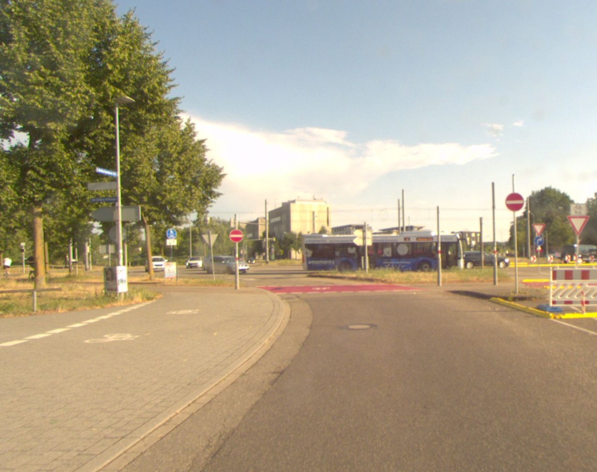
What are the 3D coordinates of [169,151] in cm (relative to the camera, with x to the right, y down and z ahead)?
(-678, -470, 2816)

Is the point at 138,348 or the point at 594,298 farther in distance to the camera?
the point at 594,298

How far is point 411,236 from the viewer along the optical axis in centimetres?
3229

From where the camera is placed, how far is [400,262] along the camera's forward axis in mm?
32432

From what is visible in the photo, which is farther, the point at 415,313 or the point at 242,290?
the point at 242,290

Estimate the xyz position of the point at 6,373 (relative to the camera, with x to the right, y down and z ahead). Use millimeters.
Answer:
(-4076, 2024, 7636)

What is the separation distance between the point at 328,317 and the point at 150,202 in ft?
58.7

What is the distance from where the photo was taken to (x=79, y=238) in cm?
3751

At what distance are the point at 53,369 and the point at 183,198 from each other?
21341 mm

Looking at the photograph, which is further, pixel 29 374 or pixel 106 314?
pixel 106 314

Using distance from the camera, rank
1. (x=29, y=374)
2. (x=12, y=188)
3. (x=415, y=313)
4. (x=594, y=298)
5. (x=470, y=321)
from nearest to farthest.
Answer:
(x=29, y=374) < (x=470, y=321) < (x=415, y=313) < (x=594, y=298) < (x=12, y=188)

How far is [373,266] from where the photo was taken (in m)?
30.2

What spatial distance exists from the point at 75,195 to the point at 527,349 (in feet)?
53.1

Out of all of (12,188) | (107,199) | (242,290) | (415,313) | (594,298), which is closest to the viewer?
(415,313)

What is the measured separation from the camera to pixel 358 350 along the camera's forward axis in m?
7.71

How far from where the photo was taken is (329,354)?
7657 millimetres

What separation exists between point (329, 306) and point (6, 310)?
29.8 ft

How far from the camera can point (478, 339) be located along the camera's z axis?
8.13m

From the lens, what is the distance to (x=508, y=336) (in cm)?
819

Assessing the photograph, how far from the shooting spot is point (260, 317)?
12.5m

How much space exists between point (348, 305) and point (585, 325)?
23.0 feet

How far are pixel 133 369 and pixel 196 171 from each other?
908 inches

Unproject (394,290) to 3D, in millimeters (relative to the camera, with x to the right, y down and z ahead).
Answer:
(4264, 2338, 18931)
